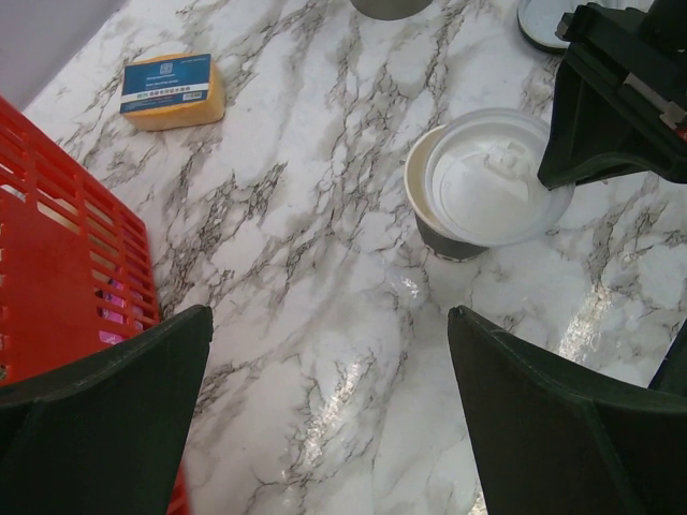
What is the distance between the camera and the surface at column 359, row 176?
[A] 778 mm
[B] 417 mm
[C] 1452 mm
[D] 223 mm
B
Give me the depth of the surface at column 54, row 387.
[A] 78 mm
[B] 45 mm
A
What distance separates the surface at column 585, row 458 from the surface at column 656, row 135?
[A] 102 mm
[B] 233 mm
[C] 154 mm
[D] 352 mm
C
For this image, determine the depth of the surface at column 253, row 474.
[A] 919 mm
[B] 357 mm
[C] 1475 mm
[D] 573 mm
B
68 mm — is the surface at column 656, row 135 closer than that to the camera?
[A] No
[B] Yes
A
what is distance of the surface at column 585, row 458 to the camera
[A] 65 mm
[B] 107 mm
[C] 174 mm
A
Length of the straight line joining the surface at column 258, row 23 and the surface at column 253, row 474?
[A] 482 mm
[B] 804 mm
A
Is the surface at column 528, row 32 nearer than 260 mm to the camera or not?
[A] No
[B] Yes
A
